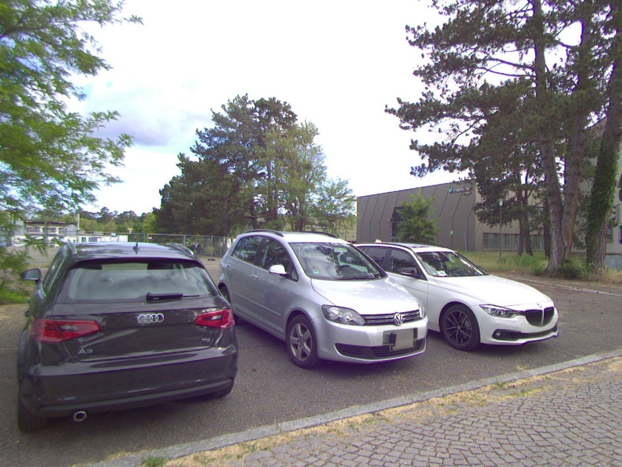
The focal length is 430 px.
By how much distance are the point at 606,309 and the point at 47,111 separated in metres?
12.3

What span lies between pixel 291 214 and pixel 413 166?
24.7 m

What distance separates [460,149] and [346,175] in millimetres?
29278

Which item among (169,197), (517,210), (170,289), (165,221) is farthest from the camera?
(165,221)

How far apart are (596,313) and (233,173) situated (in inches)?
1642

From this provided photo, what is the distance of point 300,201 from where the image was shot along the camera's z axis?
42495 millimetres

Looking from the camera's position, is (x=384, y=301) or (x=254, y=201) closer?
(x=384, y=301)

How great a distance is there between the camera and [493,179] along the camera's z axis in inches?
1641

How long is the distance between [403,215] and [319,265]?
43909 mm

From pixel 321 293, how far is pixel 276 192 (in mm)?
43228

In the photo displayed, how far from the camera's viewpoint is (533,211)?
3876 cm

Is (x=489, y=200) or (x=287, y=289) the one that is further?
(x=489, y=200)

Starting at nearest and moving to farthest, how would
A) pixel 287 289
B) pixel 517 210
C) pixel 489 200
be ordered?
pixel 287 289 < pixel 517 210 < pixel 489 200

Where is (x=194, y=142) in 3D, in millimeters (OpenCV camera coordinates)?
(-13436, -10147, 50178)

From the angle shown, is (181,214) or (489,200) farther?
(181,214)

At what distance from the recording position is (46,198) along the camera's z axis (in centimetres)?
1031

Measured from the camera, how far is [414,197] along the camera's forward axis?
49.1 m

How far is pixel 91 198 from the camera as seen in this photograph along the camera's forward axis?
14836 mm

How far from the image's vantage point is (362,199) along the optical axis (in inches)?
3069

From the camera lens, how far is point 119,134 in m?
10.9

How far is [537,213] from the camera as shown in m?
38.6

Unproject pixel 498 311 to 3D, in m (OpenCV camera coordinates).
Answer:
(2.56, 1.03, 5.78)

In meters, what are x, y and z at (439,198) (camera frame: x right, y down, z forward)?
(18.60, -4.79, 61.70)
